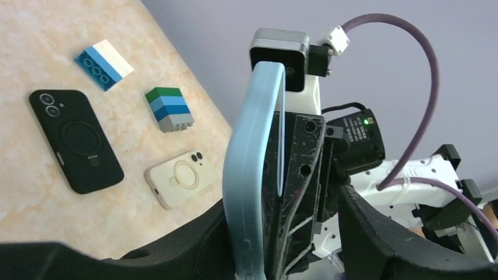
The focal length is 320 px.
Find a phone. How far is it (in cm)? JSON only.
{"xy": [84, 153], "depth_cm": 43.1}
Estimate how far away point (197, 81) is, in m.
0.769
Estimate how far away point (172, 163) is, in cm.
56.8
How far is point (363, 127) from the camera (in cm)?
31.3
